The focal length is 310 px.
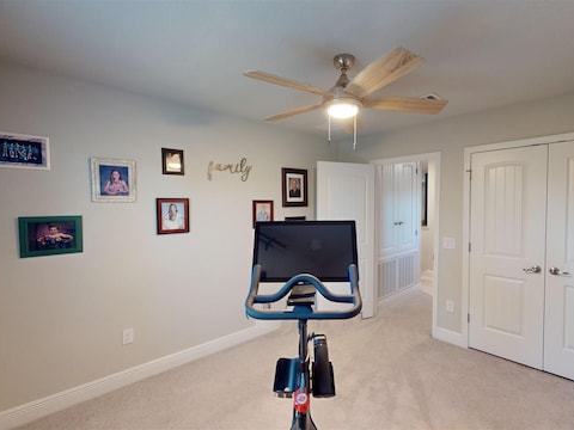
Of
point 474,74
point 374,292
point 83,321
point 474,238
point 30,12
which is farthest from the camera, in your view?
point 374,292

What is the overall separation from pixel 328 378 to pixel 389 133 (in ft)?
10.3

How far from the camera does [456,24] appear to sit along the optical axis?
4.84ft

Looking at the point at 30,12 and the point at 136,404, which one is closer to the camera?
the point at 30,12

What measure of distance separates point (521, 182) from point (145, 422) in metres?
3.52

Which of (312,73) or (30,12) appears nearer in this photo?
(30,12)

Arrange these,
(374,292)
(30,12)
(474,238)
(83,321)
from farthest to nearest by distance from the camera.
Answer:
(374,292)
(474,238)
(83,321)
(30,12)

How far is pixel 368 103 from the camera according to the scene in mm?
1869

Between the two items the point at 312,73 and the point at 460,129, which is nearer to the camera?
the point at 312,73

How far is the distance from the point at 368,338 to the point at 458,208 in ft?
5.54

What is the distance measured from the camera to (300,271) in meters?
1.35

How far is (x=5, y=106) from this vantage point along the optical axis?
7.11ft

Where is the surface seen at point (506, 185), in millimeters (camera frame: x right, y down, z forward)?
(2056, -273, 2702)

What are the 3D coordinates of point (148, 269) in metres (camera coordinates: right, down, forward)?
(-1.16, 0.47, 2.78)

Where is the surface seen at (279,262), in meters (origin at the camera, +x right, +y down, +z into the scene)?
(-0.03, 0.21, 1.37)

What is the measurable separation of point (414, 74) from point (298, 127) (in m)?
1.76

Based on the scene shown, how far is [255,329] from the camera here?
11.4 ft

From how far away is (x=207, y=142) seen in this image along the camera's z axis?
3105 mm

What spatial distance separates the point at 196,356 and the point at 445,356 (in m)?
2.38

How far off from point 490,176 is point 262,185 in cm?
235

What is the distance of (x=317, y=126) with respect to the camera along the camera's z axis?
3580 millimetres

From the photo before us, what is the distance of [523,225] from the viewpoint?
261 centimetres

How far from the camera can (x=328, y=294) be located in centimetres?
116
